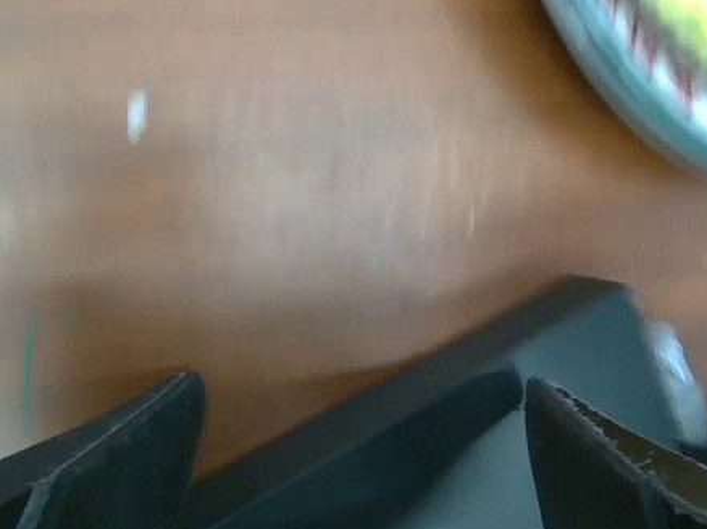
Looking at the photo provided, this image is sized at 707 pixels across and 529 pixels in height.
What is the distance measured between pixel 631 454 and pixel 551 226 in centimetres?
9.8

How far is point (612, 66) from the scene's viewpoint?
0.499ft

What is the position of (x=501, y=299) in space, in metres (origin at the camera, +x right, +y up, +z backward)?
(0.042, -0.010, -0.177)

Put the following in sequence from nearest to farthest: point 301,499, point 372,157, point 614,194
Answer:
point 301,499, point 372,157, point 614,194

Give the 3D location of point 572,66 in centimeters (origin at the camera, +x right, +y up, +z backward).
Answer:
(6.3, 5.7, -17.8)

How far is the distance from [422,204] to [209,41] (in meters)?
0.065

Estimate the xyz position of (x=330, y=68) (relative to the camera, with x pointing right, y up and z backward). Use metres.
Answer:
(-0.006, 0.048, -0.157)

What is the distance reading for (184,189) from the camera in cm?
15.0

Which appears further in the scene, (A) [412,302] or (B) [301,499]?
(A) [412,302]

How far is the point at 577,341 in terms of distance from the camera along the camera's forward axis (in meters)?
0.156

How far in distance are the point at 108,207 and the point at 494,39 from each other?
0.107 meters

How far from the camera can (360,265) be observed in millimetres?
164

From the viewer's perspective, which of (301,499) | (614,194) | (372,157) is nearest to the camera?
(301,499)

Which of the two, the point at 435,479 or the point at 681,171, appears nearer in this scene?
the point at 435,479

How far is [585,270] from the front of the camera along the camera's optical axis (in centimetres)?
18.5

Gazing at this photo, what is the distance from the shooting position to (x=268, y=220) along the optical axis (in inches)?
6.13

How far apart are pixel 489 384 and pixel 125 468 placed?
0.273ft

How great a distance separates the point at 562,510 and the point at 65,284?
115 mm

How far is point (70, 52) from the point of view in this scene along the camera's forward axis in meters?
0.140

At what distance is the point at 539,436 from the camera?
127 mm

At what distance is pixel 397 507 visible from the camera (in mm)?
145

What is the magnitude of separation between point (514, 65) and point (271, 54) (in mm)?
66
